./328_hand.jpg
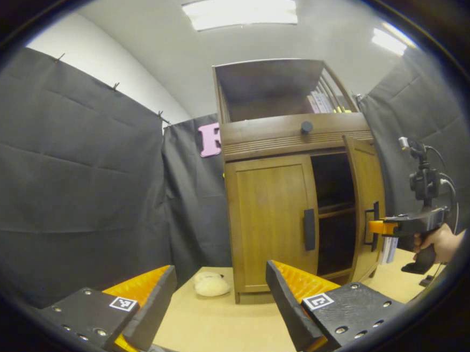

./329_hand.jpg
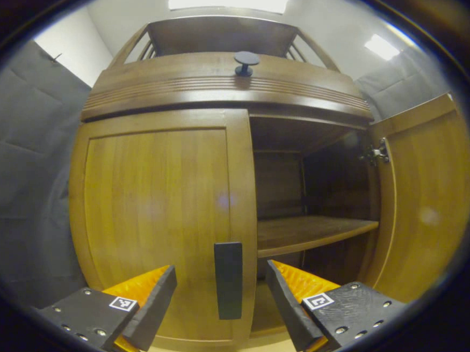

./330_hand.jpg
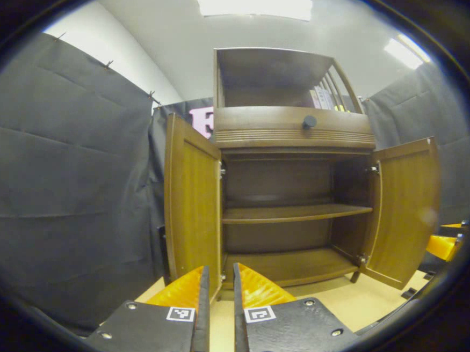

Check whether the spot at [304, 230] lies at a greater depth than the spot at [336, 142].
Yes.
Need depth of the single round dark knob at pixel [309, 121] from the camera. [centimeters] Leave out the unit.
49.1
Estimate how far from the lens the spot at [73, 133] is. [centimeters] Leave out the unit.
62.7
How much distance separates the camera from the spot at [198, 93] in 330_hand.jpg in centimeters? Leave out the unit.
248.8
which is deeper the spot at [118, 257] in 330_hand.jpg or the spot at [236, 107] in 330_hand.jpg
spot at [118, 257] in 330_hand.jpg
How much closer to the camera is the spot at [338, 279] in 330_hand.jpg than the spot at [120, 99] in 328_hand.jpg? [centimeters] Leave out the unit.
62.8
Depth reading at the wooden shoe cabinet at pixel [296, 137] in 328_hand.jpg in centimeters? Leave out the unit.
51.8
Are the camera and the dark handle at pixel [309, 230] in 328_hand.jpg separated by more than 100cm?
No.
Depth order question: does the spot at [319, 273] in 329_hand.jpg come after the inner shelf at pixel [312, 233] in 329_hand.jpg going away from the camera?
Yes.
